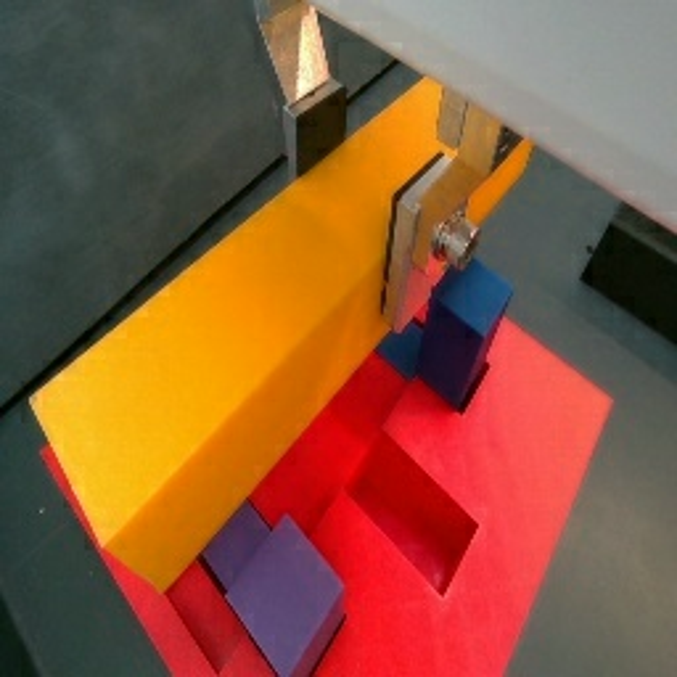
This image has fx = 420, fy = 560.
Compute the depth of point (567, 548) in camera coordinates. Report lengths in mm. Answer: Estimated at 252 millimeters.
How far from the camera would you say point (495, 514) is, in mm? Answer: About 209 millimeters from the camera.
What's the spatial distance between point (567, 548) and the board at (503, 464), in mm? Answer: Roughly 77 millimeters in a straight line.
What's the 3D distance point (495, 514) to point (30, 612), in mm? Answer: About 265 millimeters.
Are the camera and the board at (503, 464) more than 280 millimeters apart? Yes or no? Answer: No
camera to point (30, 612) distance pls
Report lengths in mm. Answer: Depth: 239 millimeters.
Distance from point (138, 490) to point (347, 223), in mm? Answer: It comes to 79 millimeters.
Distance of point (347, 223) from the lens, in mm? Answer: The camera is 126 millimeters from point (347, 223).
